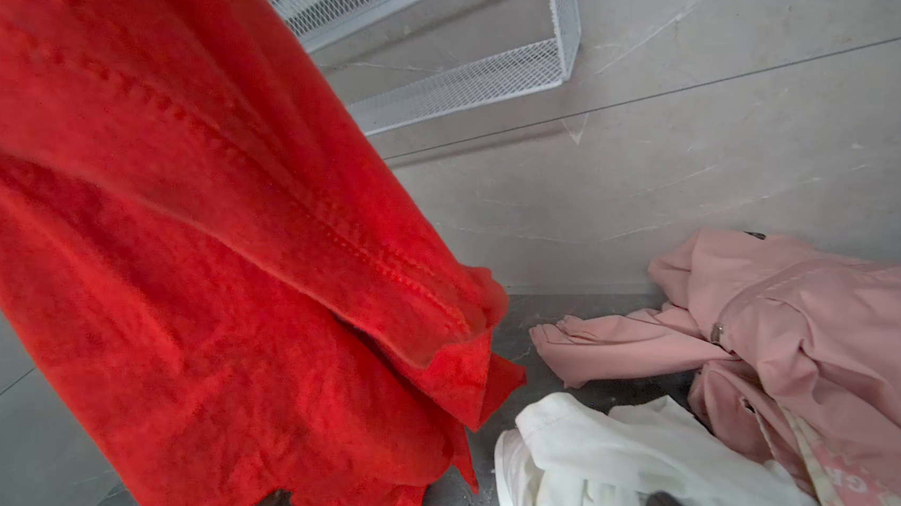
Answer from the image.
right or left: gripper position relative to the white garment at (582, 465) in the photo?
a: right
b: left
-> b
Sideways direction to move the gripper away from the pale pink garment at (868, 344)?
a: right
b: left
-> b
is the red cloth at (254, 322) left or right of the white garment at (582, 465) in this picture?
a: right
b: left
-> b
